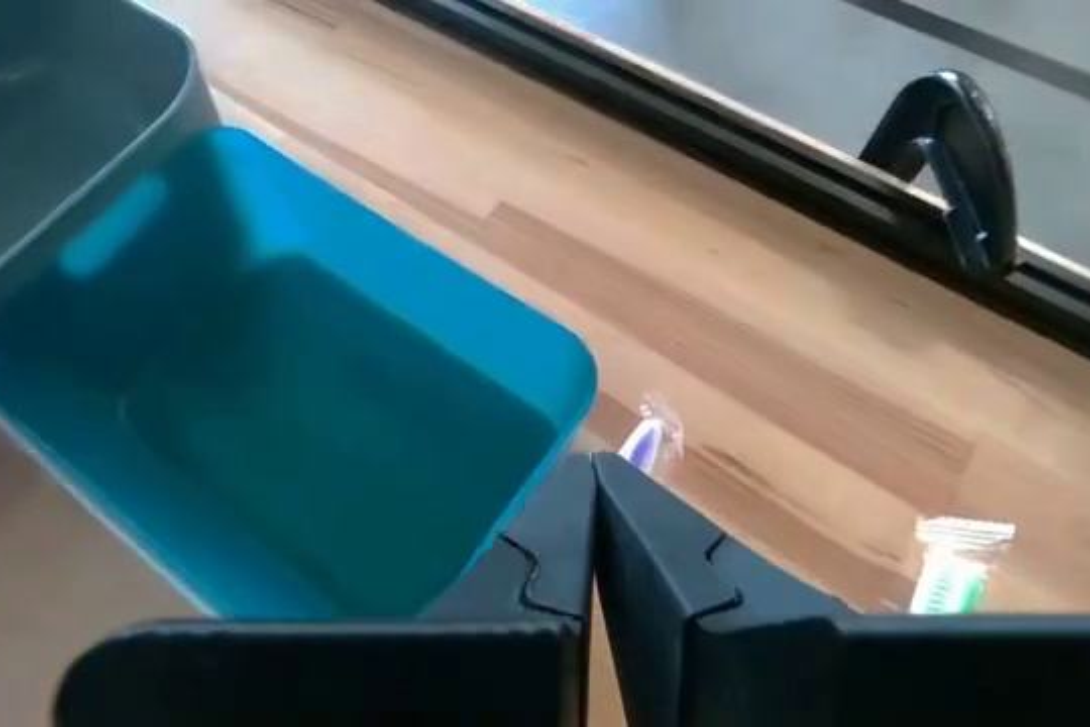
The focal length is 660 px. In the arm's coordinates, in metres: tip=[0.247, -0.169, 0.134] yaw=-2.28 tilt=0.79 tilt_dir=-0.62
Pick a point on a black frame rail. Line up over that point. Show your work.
Black frame rail: at (727, 122)
Spot straight below the gripper: (604, 579)
Offset right in the picture: about 0.066 m
Offset up in the picture: about 0.204 m
Picture right, in the arm's axes = (cos(yaw), sin(yaw)) = (cos(-2.28), sin(-2.28)) = (-0.651, -0.759)
Picture up, in the arm's axes = (-sin(yaw), cos(yaw)) = (0.759, -0.651)
Move = offset right * picture right + offset up * picture up = 0.066 * (-0.651, -0.759) + 0.204 * (0.759, -0.651) = (0.112, -0.183) m
Target = tip + move = (0.247, -0.169) + (0.112, -0.183) = (0.359, -0.352) m
Length of the move = sqrt(0.112^2 + (-0.183)^2) = 0.215 m
Lined up already (within 0.02 m)? 0.215 >= 0.02, so no
